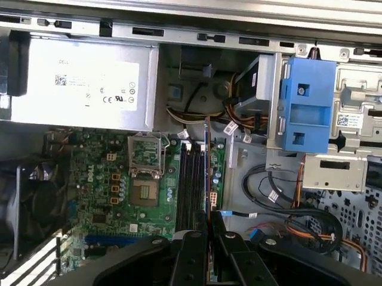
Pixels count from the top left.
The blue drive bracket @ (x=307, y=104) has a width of 1.8 inches.
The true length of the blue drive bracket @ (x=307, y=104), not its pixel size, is 3.2 inches.
